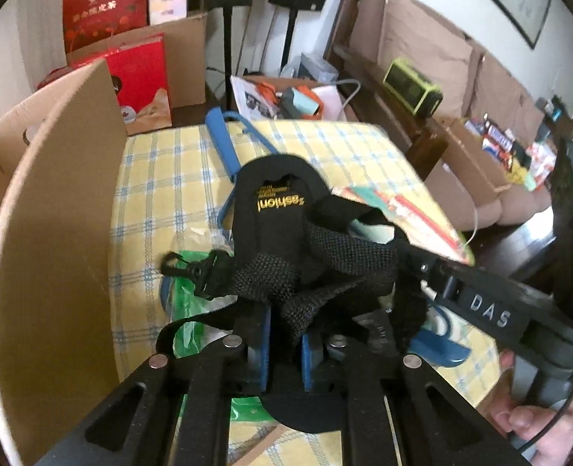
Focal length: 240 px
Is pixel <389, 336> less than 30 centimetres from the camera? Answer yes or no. yes
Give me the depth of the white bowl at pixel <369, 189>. not in view
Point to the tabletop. <149, 177>
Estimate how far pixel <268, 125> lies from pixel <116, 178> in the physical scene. 19.1 centimetres
